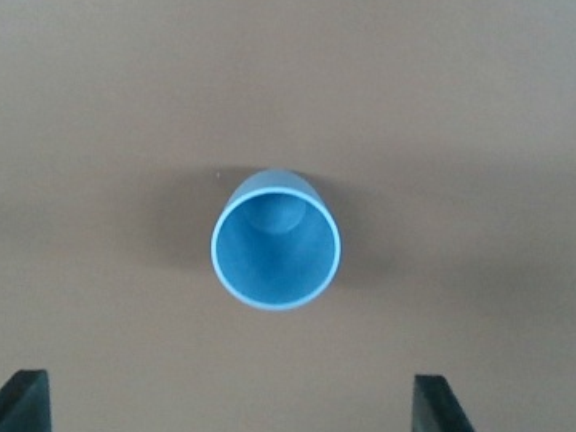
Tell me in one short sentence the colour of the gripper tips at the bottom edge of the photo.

The gripper tips are dark grey, close to black.

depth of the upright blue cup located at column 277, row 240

Approx. 0.477 metres.

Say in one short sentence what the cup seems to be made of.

The cup seems to be made of plastic.

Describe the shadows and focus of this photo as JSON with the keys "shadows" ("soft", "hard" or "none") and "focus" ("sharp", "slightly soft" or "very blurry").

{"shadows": "soft", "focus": "slightly soft"}

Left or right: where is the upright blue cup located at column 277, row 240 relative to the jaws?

Right.

